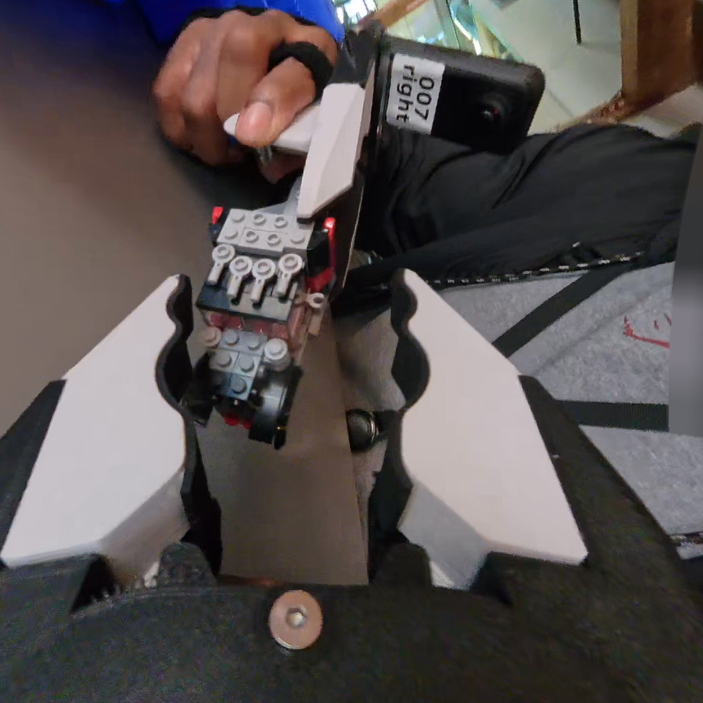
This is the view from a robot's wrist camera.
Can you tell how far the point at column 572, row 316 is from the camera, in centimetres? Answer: 34.1 centimetres.
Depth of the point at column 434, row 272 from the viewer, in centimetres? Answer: 40.7 centimetres.
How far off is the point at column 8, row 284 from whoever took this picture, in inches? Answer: 4.8 inches.
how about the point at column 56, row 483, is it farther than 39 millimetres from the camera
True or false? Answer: True.
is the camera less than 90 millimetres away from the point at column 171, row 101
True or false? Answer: False.
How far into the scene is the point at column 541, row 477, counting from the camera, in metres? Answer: 0.077 metres.
